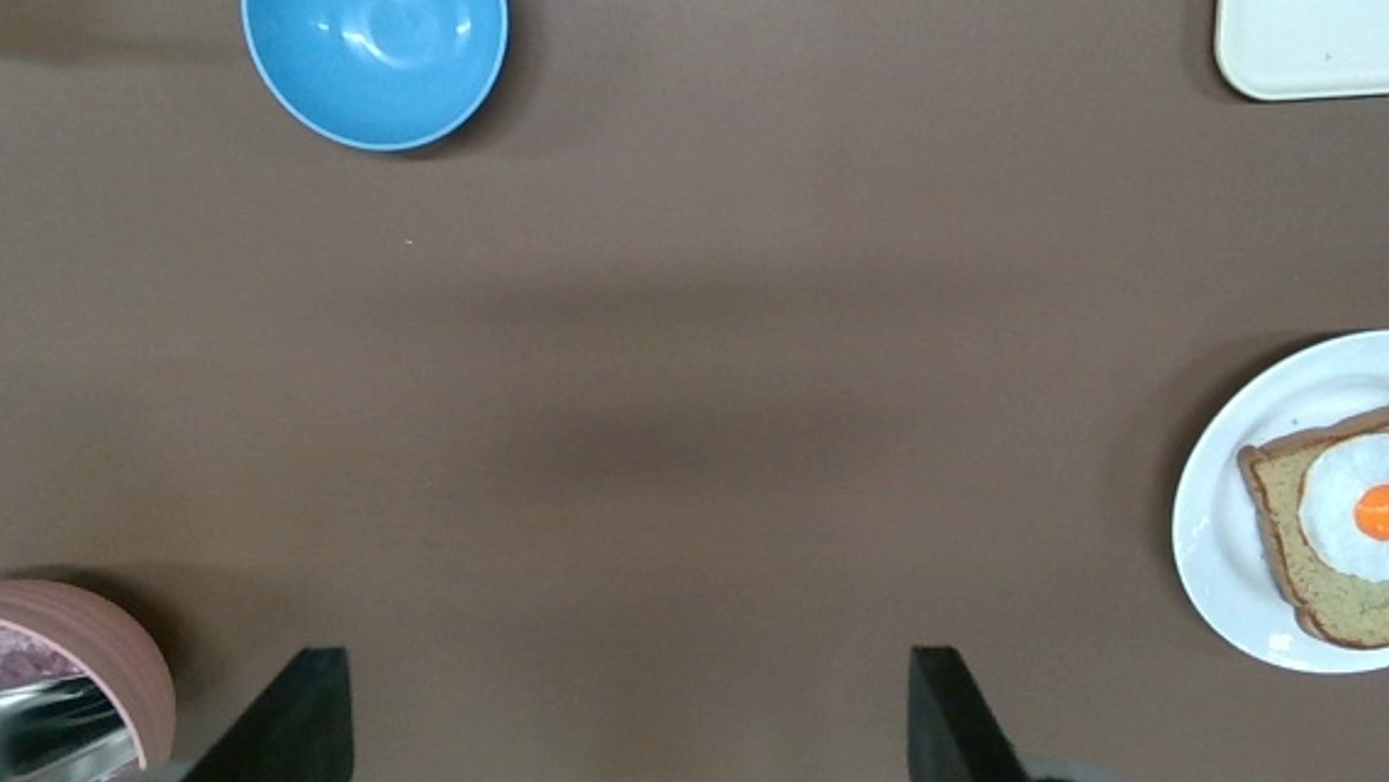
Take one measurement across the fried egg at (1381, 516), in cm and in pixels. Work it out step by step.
Physical size ≈ 9.2 cm
Opposite edges: (1381, 434), (1381, 581)
Apparent size = 581 - 434 = 147 px
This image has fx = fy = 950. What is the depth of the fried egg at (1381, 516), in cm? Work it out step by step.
Depth = focal length * physical size / apparent size = 950 * 9.2 / 147 = 59.5 cm
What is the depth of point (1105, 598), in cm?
61.0
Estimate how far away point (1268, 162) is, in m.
0.541
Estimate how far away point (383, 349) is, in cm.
57.4
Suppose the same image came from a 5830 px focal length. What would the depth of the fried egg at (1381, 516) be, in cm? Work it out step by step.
Depth = focal length * physical size / apparent size = 5830 * 9.2 / 147 = 364.9 cm
